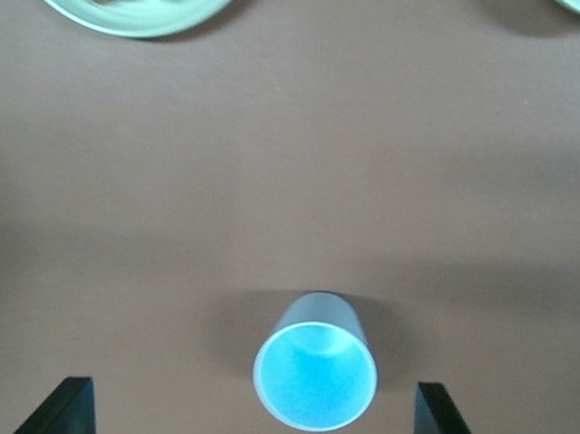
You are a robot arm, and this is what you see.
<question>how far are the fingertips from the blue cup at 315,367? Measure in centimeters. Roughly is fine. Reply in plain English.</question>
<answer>It's 26 cm.</answer>
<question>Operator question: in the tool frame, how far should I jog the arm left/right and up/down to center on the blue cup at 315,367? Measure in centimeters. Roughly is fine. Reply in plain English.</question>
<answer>The gripper should go 3 cm right and 8 cm down.</answer>
